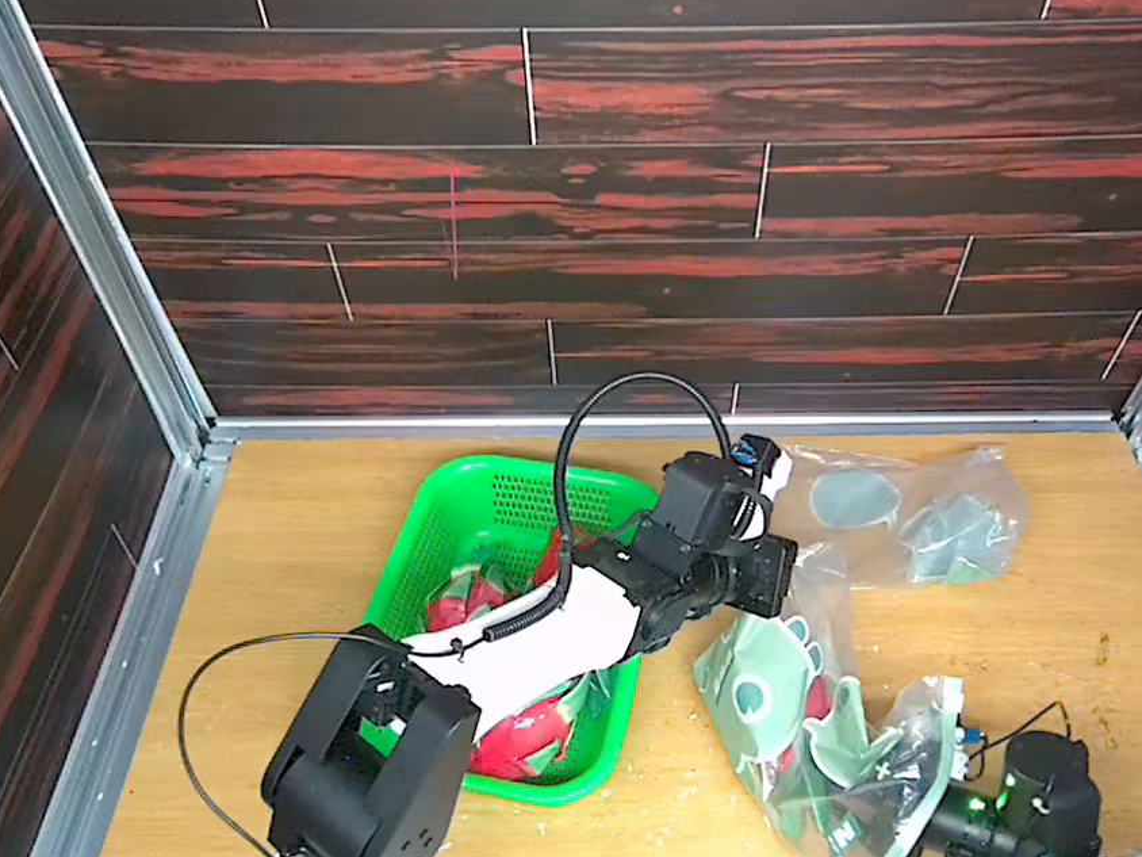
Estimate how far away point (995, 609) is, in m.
1.066
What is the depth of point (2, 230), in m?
0.898
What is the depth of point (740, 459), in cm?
82.1
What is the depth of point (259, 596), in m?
1.092
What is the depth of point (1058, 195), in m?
1.009
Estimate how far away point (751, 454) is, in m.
0.820
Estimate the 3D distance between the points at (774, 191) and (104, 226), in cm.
68.6
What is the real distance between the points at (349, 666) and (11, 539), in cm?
55.3
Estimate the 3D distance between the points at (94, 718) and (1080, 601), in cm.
105.2
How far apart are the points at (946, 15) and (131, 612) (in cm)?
102.4
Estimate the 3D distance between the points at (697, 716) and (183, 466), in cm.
74.1
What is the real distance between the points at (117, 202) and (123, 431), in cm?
24.8
